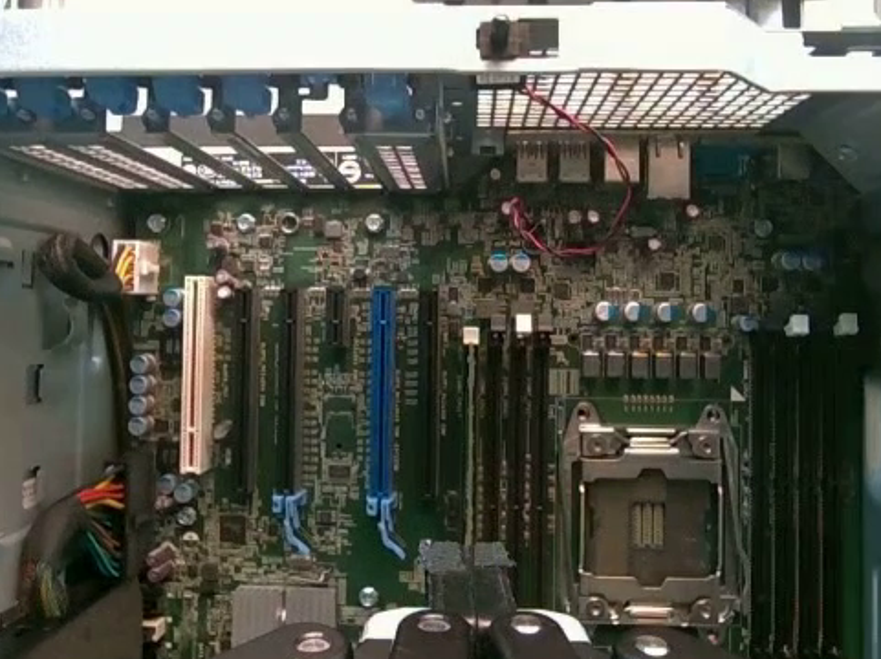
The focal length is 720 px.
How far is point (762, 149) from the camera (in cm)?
30.1
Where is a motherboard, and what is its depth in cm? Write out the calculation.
Position in the image: (378, 381)
Endpoints: (136, 415), (857, 405)
Size in pixels = √((857 − 136)² + (415 − 405)²) = 721 px
Actual size ≈ 31.6 cm
Depth = focal length × actual size ÷ size in pixels = 720 × 31.6 ÷ 721 = 31.6 cm
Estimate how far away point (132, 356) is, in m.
0.327
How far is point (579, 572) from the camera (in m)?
0.308
